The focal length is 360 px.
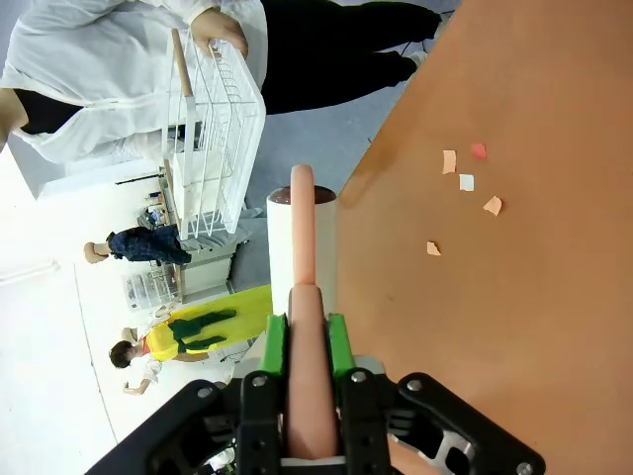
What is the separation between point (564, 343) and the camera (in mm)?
321

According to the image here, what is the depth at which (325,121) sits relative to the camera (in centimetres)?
202.2

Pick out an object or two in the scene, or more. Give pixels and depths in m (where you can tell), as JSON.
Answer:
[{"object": "scraps", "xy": [465, 180], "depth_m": 0.414}, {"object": "rack", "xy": [213, 139]}]

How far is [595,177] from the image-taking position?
260 millimetres

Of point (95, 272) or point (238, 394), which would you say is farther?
point (95, 272)

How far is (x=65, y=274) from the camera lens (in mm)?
4513

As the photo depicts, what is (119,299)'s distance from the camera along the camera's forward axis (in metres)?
4.902

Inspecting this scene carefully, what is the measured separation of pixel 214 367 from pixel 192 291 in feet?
4.456

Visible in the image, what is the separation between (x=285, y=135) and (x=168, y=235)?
1172mm

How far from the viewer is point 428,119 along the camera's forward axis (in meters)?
0.443

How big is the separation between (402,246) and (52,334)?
5.536 meters

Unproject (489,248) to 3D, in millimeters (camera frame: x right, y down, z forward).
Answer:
(208, 6, 403)

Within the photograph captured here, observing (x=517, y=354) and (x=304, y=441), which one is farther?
(x=517, y=354)

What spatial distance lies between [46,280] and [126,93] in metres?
5.394

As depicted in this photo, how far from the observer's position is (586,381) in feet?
0.965

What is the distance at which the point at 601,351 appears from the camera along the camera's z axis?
276 mm

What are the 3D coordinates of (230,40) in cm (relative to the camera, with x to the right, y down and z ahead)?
(-13.5, -31.7, 48.7)

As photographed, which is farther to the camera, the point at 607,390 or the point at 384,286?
the point at 384,286
